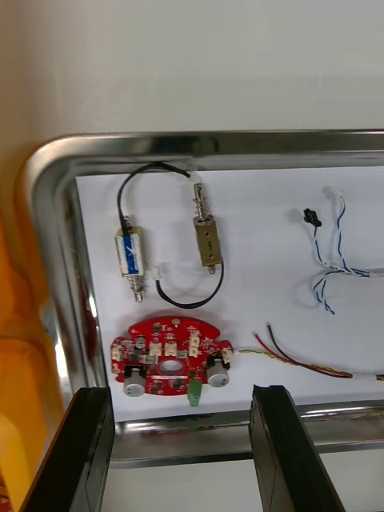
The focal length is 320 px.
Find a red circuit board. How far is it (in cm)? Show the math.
Position in the image: (192, 344)
Endpoints: (111, 356), (231, 356)
Apparent span = 231 - 111 = 120 px
Real span ~ 8.8 cm
Depth = focal length * real span / apparent span = 320 * 8.8 / 120 = 23.5 cm
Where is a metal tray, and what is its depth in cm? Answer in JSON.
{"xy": [51, 193], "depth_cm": 18.1}
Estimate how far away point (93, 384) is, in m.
0.247
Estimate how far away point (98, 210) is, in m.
0.200
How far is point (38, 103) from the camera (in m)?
0.178
